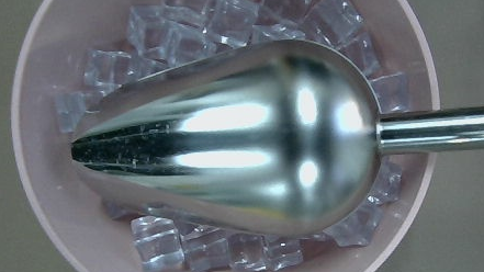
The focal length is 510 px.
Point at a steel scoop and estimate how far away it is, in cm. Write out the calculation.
Pixel: (263, 137)
Opposite edges: (330, 225), (353, 65)
Apparent span = √((353 − 330)² + (225 − 65)²) = 162 px
Real span ≈ 7.5 cm
Depth = focal length × real span ÷ apparent span = 510 × 7.5 ÷ 162 = 23.6 cm
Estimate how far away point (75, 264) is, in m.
0.241
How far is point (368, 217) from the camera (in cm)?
26.9
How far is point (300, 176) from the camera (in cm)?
22.6
